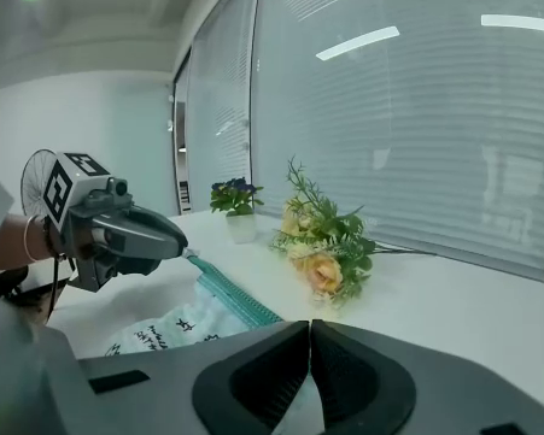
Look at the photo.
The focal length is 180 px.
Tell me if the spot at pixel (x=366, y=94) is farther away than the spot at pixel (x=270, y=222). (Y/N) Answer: N
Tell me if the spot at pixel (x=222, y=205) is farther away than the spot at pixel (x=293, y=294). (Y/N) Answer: Y
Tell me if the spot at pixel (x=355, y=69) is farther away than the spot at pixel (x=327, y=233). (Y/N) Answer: Y
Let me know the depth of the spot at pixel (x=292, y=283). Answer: Approximately 9.8 inches
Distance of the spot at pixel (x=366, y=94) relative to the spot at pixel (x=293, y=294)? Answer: Approximately 18.1 inches
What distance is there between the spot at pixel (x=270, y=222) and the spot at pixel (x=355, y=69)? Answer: Approximately 20.1 inches
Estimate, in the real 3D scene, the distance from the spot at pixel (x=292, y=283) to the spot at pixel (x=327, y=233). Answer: Approximately 3.5 inches
